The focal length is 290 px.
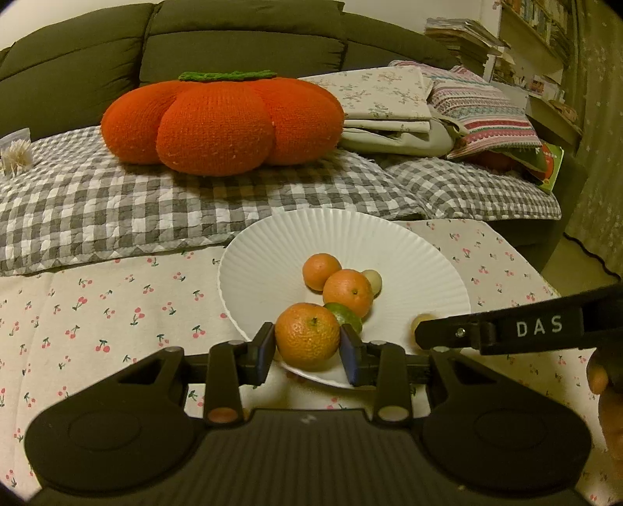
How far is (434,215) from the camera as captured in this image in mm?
418

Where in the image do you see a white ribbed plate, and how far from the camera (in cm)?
[273, 253], 26.7 cm

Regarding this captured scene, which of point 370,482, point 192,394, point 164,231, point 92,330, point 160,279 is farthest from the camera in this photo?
point 164,231

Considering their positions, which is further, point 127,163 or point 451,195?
point 451,195

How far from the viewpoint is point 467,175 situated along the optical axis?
49.2 centimetres

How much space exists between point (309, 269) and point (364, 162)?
0.939ft

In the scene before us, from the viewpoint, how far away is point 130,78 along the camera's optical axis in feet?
1.836

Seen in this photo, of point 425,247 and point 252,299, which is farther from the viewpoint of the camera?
point 425,247

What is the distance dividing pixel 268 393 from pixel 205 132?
24.1cm

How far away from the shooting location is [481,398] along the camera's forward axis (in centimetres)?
5.9

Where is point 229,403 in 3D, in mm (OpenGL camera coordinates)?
(-20, -36, -66)

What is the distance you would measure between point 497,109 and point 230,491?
2.519ft

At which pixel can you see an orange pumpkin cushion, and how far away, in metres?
[222,121], 0.259 metres

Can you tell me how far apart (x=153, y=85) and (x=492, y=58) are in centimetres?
154.8

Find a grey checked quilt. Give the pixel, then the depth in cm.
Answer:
(117, 202), 26.3 cm

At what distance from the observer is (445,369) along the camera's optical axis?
0.077m

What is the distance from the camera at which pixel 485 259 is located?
0.340 metres

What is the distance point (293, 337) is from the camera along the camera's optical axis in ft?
0.456

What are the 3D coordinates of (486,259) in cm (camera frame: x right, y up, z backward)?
(24.2, 0.2, -34.0)

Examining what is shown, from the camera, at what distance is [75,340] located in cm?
18.1
